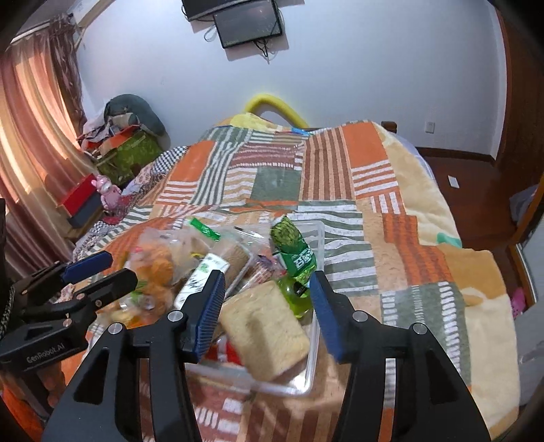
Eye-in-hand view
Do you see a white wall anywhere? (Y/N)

Y

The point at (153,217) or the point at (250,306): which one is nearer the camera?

The point at (250,306)

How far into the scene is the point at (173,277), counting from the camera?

About 17.2 cm

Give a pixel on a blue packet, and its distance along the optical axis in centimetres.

Not in the image

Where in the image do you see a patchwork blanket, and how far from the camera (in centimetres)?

(340,177), 45.9 cm

